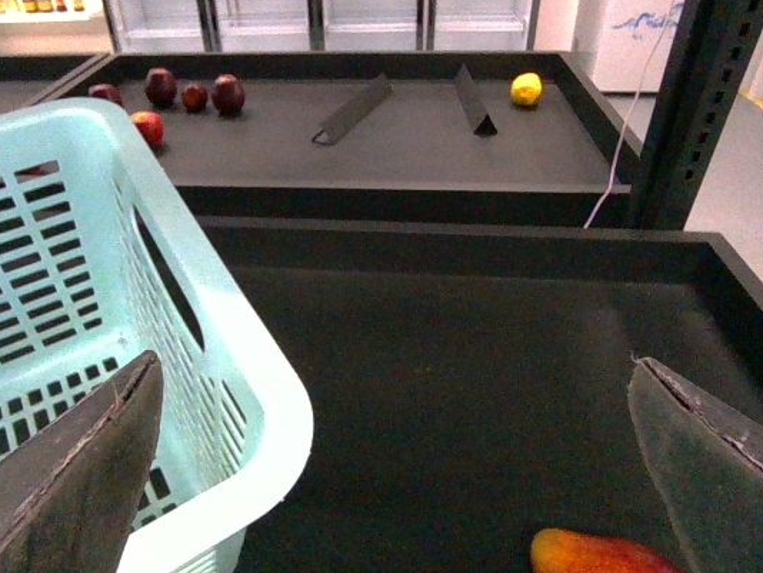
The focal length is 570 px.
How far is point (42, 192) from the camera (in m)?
0.376
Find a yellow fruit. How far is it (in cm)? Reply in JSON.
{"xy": [523, 89], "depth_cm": 125.1}
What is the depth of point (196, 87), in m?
1.295
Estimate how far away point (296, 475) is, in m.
0.184
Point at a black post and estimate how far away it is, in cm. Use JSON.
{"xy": [699, 57], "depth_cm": 65.6}
